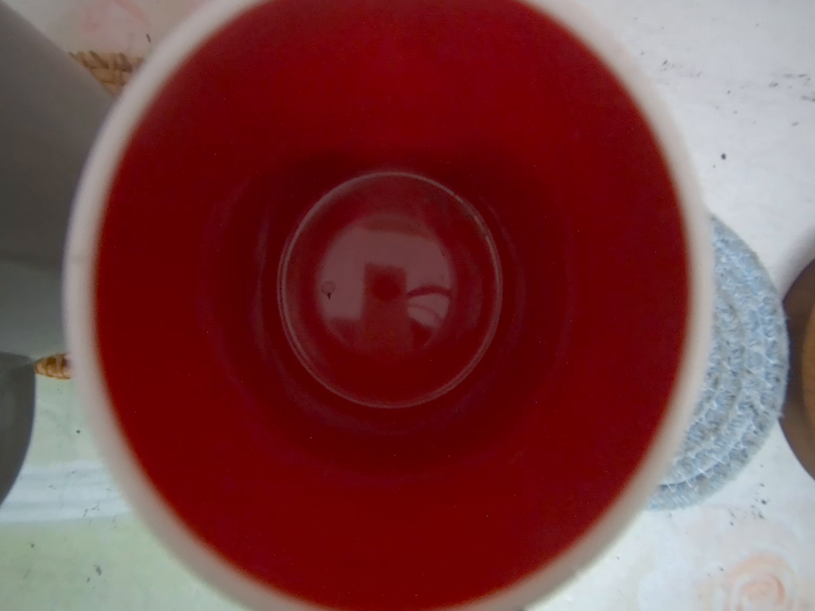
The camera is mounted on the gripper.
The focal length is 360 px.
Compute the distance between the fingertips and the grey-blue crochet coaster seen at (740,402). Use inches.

approx. 5.3 in

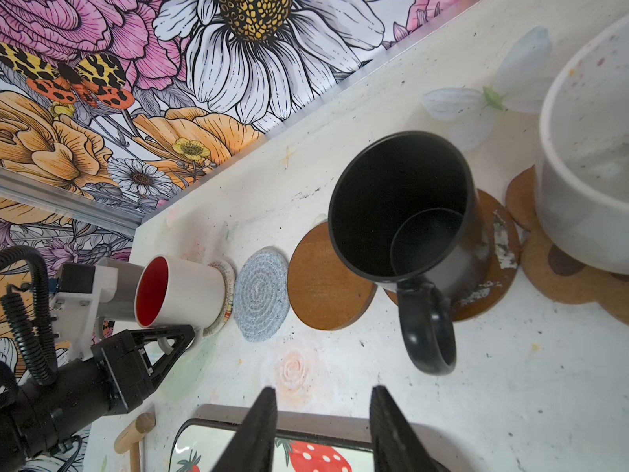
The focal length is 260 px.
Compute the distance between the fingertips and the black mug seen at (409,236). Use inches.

approx. 6.4 in

